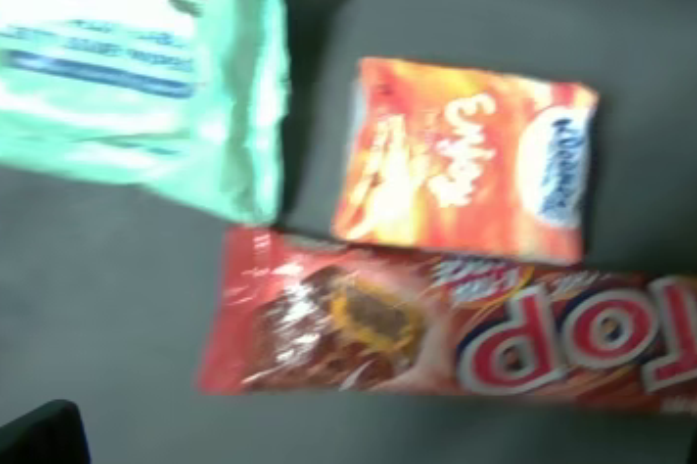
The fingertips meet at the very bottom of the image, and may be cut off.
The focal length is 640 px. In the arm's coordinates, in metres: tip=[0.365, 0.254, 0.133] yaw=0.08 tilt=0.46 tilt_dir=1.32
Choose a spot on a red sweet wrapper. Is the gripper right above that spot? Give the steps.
Red sweet wrapper: pixel (345, 316)
Going straight down, the gripper lands at: (328, 321)
Offset right in the image ≈ 0.005 m
Offset up in the image ≈ 0.002 m
Image right, in the arm's axes = (cos(yaw), sin(yaw)) = (cos(0.08), sin(0.08)) = (0.997, 0.080)
Image up, in the arm's axes = (-sin(yaw), cos(yaw)) = (-0.080, 0.997)
Move = offset right × image right + offset up × image up = 0.005 × (0.997, 0.080) + 0.002 × (-0.080, 0.997) = (0.005, 0.002) m
Target = tip + move = (0.365, 0.254) + (0.005, 0.002) = (0.370, 0.256) m
Distance to move = √(0.005² + 0.002²) = 0.005 m
Lined up (within 0.02 m)? 0.005 < 0.02, so yes
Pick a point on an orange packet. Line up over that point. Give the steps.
Orange packet: pixel (470, 147)
Going straight down, the gripper lands at: (328, 321)
Offset right in the image ≈ 0.039 m
Offset up in the image ≈ 0.052 m
Image right, in the arm's axes = (cos(yaw), sin(yaw)) = (cos(0.08), sin(0.08)) = (0.997, 0.080)
Image up, in the arm's axes = (-sin(yaw), cos(yaw)) = (-0.080, 0.997)
Move = offset right × image right + offset up × image up = 0.039 × (0.997, 0.080) + 0.052 × (-0.080, 0.997) = (0.035, 0.055) m
Target = tip + move = (0.365, 0.254) + (0.035, 0.055) = (0.400, 0.309) m
Distance to move = √(0.035² + 0.055²) = 0.065 m
Lined up to begin with (within 0.02 m)? 0.065 ≥ 0.02, so no
